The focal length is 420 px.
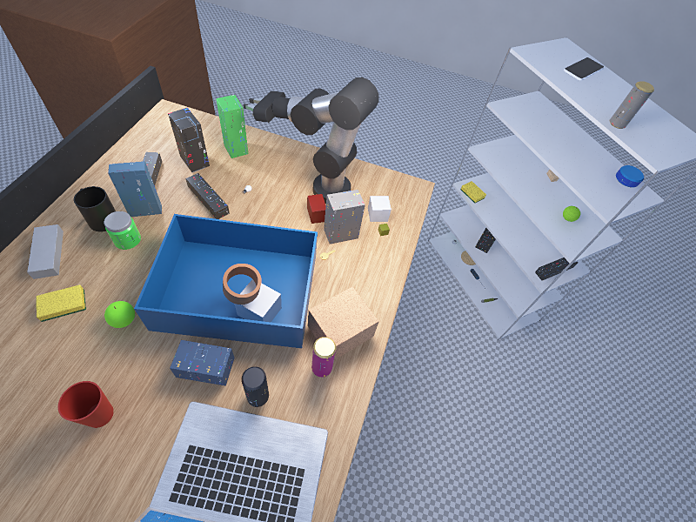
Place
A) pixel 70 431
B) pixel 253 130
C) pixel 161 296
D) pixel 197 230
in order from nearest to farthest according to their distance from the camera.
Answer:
pixel 70 431, pixel 161 296, pixel 197 230, pixel 253 130

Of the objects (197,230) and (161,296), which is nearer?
(161,296)

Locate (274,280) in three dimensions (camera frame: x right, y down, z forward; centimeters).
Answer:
(-21.2, 5.6, 121.1)

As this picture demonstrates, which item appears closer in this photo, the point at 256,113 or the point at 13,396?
the point at 13,396

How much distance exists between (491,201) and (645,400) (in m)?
1.234

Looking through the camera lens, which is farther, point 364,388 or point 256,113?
point 256,113

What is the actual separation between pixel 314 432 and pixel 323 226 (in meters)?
0.631

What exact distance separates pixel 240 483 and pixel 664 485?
1937 mm

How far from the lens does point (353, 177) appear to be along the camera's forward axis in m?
1.490

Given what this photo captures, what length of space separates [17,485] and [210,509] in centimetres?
40.3

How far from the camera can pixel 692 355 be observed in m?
2.233

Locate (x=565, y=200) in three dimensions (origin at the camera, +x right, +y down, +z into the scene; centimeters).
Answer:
(92.2, -25.7, 178.3)

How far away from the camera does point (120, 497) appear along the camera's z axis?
876 millimetres

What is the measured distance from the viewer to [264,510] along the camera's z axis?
879 mm

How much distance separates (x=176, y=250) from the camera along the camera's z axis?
3.925 feet

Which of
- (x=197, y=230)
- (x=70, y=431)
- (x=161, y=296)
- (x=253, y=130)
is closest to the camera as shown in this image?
(x=70, y=431)

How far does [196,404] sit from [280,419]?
0.201m

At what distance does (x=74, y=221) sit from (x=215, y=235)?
0.440 metres

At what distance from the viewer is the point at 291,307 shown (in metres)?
1.167

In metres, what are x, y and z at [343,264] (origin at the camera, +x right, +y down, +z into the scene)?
(-0.014, 0.012, 1.271)

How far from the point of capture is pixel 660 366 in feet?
7.135

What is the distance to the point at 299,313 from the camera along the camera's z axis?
1.159 metres

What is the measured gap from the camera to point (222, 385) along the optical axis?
102.8 centimetres
